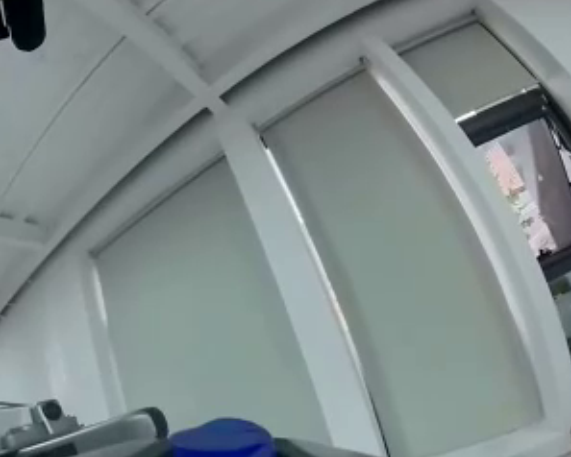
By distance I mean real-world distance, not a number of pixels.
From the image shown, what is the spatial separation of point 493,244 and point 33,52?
2389 millimetres

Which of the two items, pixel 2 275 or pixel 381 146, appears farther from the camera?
pixel 2 275

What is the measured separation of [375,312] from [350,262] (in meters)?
0.284

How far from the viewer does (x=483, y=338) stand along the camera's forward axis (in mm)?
1216

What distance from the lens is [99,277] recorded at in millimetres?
2113

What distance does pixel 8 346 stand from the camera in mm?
2215

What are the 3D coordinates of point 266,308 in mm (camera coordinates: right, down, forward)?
(-100, 444, 1586)

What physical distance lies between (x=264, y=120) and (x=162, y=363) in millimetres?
1766

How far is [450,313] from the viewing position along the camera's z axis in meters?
1.300

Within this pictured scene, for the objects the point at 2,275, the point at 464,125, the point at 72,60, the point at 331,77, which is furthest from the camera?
the point at 2,275

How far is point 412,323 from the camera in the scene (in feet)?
4.416

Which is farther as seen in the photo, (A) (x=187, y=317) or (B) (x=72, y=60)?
(A) (x=187, y=317)

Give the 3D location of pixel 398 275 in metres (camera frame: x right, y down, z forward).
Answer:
(0.567, 0.218, 1.431)

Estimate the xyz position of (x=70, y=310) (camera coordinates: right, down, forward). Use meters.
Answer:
(-1.757, 0.616, 1.908)

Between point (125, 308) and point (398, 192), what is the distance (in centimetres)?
198.9

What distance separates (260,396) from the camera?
144.3 centimetres

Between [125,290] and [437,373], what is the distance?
2107 mm

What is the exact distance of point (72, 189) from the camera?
192.3cm

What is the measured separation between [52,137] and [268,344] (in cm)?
188.0

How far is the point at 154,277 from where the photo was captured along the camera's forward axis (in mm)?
1904

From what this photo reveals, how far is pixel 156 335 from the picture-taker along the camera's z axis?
177.1 centimetres

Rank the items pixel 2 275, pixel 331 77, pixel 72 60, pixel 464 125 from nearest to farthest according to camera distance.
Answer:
pixel 72 60 → pixel 464 125 → pixel 331 77 → pixel 2 275
